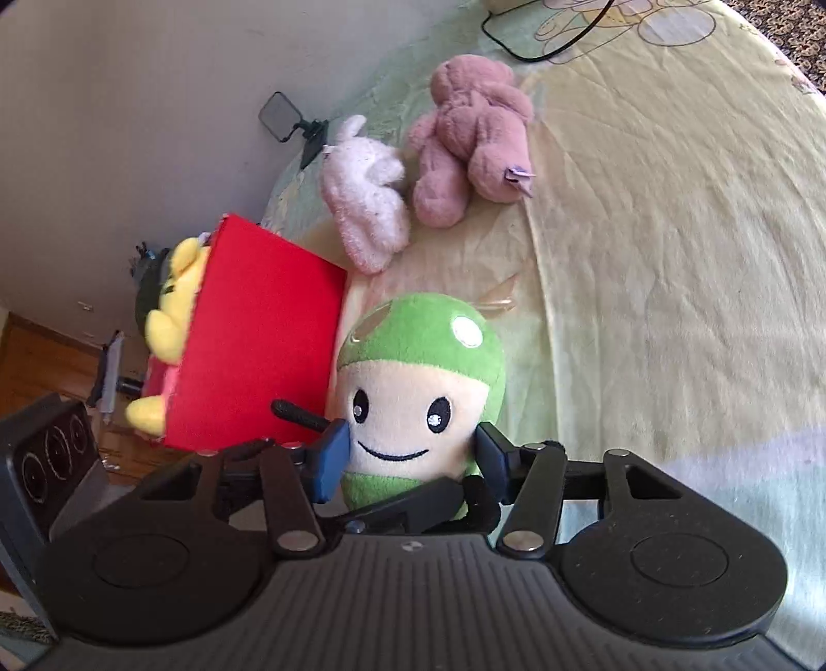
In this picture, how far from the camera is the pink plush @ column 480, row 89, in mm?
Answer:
The z-distance from the camera to the pink plush @ column 480, row 89 is 241 mm.
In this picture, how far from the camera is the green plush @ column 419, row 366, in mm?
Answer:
The z-distance from the camera to the green plush @ column 419, row 366 is 130 mm.
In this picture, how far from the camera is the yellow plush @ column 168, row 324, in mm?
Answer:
The z-distance from the camera to the yellow plush @ column 168, row 324 is 249 mm.
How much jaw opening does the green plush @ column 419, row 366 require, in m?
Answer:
The width across the green plush @ column 419, row 366 works out to 0.062 m.
